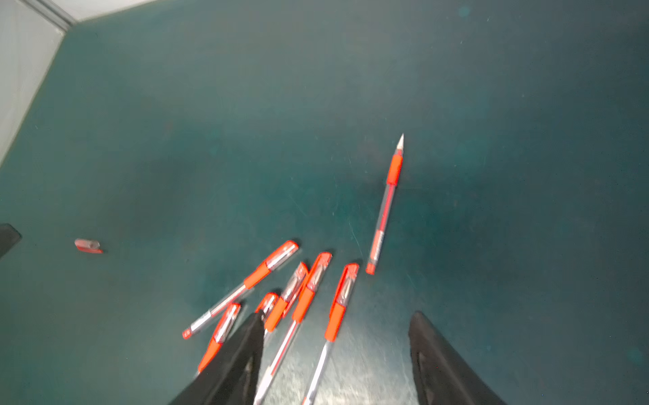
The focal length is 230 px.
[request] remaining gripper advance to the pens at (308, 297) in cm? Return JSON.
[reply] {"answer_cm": 9.4}
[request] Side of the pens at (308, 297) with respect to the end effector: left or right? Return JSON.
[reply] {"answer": "left"}
